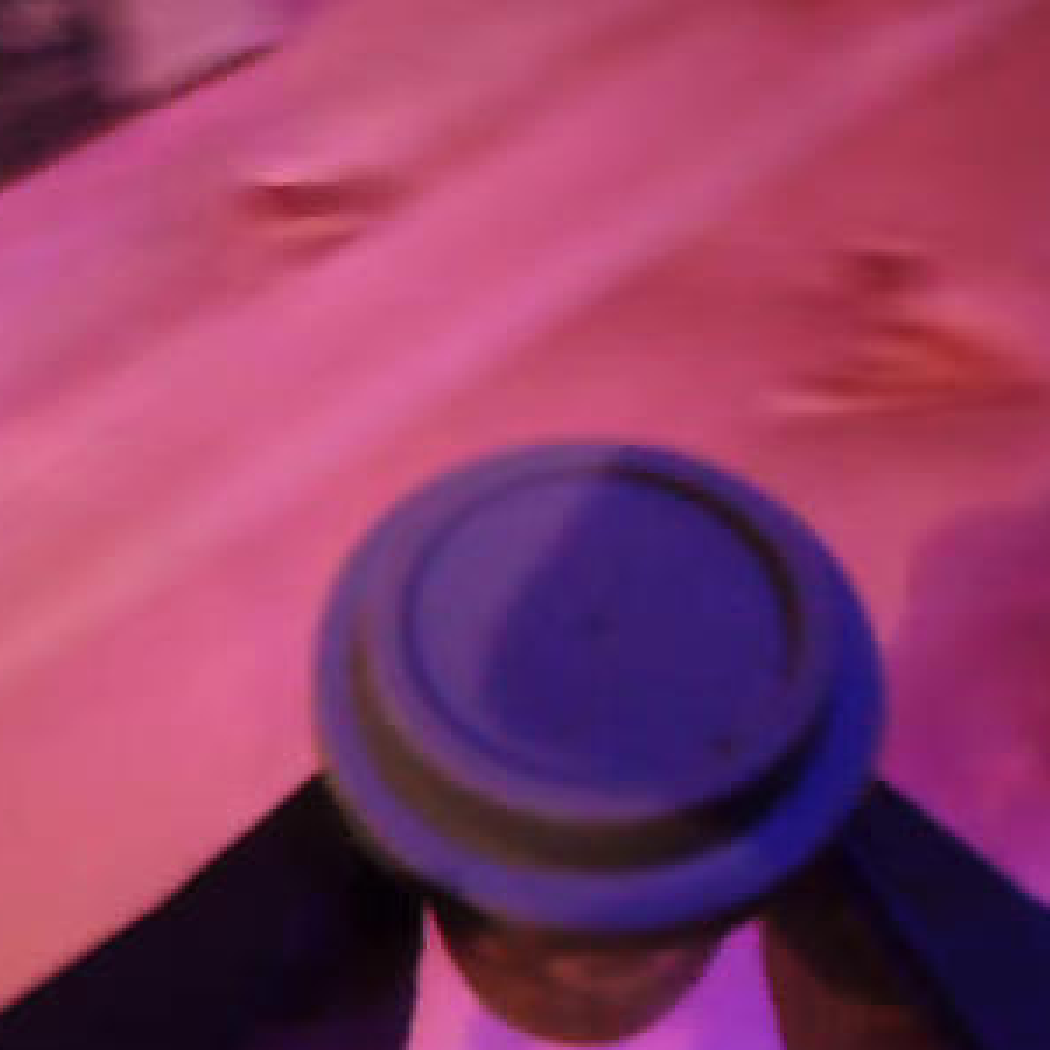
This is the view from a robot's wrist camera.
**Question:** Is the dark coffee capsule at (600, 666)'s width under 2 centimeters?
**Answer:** No.

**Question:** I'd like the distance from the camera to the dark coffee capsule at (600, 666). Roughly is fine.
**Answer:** 9 centimeters.

